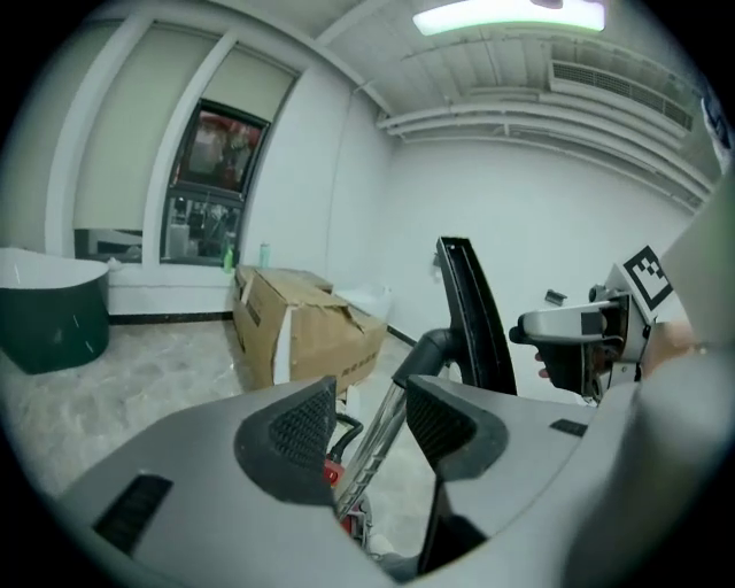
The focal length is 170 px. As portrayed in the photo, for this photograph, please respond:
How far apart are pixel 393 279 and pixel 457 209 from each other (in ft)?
3.49

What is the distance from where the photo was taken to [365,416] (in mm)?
922

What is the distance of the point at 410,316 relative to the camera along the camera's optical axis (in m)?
1.95

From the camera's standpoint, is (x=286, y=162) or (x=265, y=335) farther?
(x=286, y=162)

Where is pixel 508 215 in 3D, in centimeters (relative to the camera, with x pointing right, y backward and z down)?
(132.0, -132.5, -73.0)

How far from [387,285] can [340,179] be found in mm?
1331

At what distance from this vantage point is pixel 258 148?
117.8 cm

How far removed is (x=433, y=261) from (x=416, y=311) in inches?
23.23

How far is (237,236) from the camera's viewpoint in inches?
53.67

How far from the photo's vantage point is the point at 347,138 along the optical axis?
1.53 meters

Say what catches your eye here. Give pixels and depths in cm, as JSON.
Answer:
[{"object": "shiny wand", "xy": [379, 442], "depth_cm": 12.8}]

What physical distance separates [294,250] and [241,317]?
0.88m

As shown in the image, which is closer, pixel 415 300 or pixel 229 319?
pixel 229 319

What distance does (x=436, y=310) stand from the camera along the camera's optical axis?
1770 millimetres

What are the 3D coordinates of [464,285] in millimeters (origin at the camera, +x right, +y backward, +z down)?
(108, -185, -7)

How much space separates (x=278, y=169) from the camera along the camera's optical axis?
1221 mm

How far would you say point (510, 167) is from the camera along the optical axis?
4.097ft
